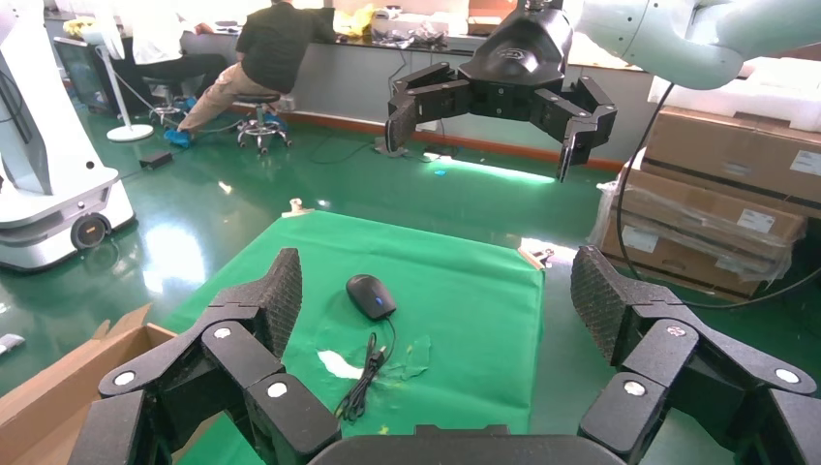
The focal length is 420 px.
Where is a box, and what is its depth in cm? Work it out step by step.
Pixel: (744, 157)
Opposite edges: (730, 195), (752, 116)
Apparent size = sqrt((752 - 730)^2 + (195 - 116)^2) = 82 px
True size ≈ 31.1 cm
Distance = focal length * true size / apparent size = 420 * 31.1 / 82 = 159.3 cm
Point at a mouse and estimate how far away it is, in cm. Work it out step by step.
Pixel: (369, 294)
Opposite edges: (356, 306), (385, 286)
Apparent size = sqrt((385 - 356)^2 + (306 - 286)^2) = 35 px
True size ≈ 6.0 cm
Distance = focal length * true size / apparent size = 420 * 6.0 / 35 = 72.0 cm
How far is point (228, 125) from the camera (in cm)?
386.2
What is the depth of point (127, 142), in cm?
339.3
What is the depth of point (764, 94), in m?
1.603
